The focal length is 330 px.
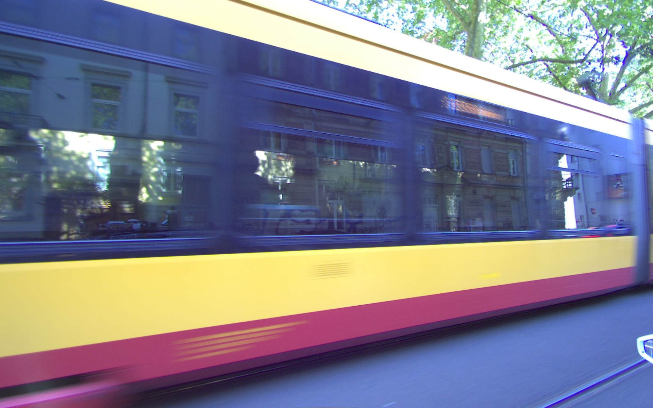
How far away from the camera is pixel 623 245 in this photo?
567 cm

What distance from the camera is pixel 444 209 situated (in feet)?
12.1

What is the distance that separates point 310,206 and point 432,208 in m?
1.50

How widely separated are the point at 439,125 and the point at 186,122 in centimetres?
314

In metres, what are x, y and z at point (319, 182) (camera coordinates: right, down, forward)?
(-0.08, -0.20, 2.83)

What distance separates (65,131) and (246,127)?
285 cm

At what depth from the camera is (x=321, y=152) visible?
2954 mm

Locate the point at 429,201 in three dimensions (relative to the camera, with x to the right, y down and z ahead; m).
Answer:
(1.10, -0.06, 3.65)

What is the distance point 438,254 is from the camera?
3518 mm

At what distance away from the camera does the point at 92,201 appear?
2.09 metres

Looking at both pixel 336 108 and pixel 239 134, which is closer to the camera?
pixel 336 108

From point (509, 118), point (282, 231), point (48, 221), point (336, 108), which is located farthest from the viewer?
point (509, 118)

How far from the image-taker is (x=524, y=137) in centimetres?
440

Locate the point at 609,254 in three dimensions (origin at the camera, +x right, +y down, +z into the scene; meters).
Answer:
(4.56, 0.75, 5.44)

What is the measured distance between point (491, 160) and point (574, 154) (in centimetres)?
244

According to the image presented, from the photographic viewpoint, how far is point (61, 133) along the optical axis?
202 cm

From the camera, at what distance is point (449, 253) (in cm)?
360

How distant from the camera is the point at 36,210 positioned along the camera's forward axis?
6.43 ft

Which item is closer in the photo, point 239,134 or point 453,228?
point 453,228

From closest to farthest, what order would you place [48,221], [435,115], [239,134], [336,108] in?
[48,221] < [336,108] < [435,115] < [239,134]

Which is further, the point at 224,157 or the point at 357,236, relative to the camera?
the point at 224,157

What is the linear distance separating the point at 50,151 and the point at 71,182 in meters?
0.19

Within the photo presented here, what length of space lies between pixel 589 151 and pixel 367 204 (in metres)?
4.28
